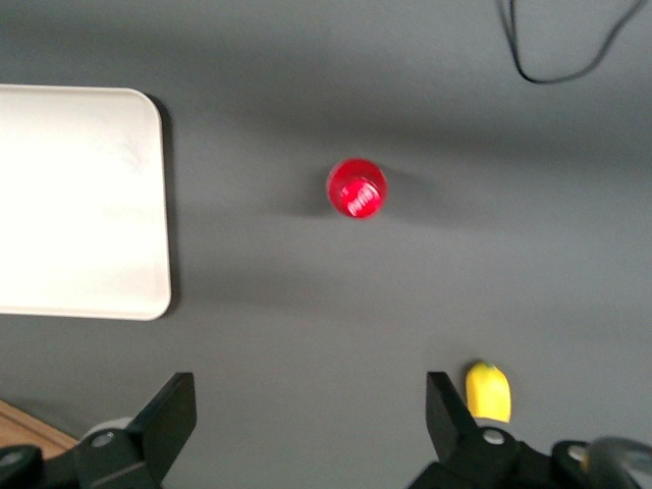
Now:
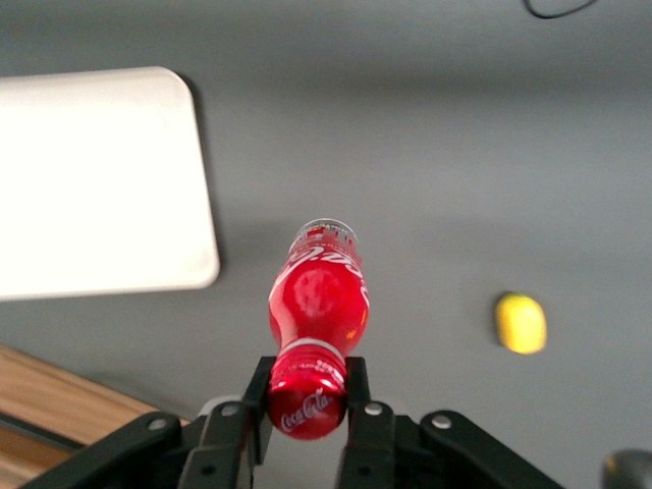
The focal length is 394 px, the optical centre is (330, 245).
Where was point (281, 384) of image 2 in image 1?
moved
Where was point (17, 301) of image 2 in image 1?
out of view
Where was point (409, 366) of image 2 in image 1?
[366, 428]
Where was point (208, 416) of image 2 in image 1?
on the gripper
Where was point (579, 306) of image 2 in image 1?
[552, 382]
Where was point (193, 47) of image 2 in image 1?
[169, 71]
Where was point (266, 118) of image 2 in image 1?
[238, 152]
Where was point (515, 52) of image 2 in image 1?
[504, 113]
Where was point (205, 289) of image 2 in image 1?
[154, 321]
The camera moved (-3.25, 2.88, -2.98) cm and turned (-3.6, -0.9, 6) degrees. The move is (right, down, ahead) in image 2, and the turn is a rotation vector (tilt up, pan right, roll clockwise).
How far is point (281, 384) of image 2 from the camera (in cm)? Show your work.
Match in image 1: it moved, so can't triangulate
Estimated depth ≈ 12.5 cm
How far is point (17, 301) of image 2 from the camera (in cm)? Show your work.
Match in image 1: out of view, so can't triangulate
Estimated depth ≈ 53.4 cm
